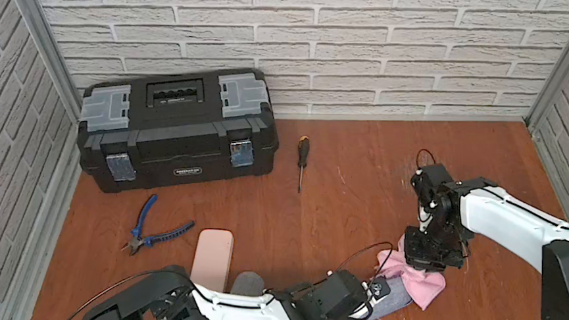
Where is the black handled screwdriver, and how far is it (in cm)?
(303, 144), 114.9 cm
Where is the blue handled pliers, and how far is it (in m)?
(137, 241), 0.983 m
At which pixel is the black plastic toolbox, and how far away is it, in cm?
(216, 125), 97.1 cm
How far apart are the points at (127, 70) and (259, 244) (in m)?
0.54
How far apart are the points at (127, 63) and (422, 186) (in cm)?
75.5
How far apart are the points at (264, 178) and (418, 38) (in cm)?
47.8
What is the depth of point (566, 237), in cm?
53.4
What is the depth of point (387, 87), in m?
1.20
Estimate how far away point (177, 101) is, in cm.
101.7
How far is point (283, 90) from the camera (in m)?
1.21
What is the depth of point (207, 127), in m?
0.97
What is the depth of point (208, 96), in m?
1.02
